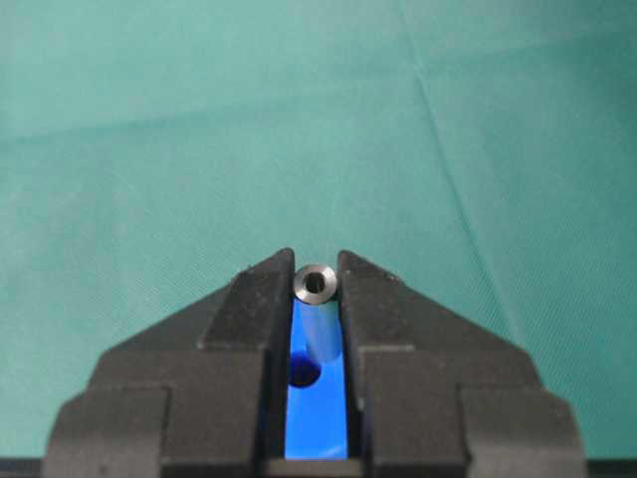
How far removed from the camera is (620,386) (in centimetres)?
25.1

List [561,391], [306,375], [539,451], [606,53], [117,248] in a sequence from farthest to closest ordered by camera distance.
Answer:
[606,53]
[117,248]
[561,391]
[306,375]
[539,451]

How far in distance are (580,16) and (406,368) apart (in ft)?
1.071

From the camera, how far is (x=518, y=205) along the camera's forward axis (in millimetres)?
295

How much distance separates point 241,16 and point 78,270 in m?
0.172

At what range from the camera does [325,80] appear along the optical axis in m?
0.338

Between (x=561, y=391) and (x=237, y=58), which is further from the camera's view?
(x=237, y=58)

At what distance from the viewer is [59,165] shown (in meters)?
0.319

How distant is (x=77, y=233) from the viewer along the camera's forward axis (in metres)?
0.299

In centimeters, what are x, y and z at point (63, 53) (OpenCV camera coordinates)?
(-13.9, -10.8, 35.7)

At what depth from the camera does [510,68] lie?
33.6 cm

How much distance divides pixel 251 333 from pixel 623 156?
0.858 feet

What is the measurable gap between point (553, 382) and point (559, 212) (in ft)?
0.265

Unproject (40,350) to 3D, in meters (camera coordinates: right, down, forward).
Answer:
(-0.115, 0.043, 0.272)

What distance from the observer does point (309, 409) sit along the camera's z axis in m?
0.209

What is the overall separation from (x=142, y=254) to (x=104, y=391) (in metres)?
0.215

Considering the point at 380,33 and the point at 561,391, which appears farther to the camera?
the point at 380,33

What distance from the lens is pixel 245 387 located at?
0.089 meters

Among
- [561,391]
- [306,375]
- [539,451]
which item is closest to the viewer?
[539,451]

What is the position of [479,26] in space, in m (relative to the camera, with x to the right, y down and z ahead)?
(0.090, -0.121, 0.352)

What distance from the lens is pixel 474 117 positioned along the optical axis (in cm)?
32.2

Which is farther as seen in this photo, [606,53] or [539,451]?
[606,53]

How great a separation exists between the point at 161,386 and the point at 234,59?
29.1 centimetres
